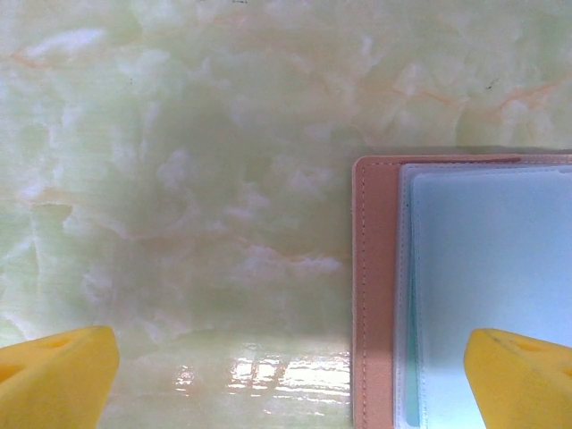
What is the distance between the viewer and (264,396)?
132mm

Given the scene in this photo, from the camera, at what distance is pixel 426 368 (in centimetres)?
12.6

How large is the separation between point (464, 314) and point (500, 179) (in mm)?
48

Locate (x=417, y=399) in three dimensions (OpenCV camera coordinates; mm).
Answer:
(48, 68, 128)

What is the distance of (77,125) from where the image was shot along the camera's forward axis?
13.1 cm

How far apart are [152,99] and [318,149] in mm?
65

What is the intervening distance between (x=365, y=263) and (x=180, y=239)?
6.9 cm

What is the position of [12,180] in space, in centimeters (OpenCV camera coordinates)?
(-10.3, -1.3, 13.1)

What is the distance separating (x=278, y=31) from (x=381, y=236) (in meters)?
0.084

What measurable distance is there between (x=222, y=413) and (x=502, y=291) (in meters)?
0.111

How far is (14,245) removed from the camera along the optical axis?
0.132m

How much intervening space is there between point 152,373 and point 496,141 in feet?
0.509

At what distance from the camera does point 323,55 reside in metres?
0.129

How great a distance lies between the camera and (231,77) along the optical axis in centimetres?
12.9

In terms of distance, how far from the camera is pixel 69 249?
132 millimetres

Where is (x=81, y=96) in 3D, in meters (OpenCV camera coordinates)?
(-0.076, -0.044, 0.130)

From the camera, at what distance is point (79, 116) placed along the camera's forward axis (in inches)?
5.14

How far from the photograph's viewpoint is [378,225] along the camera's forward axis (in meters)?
0.128
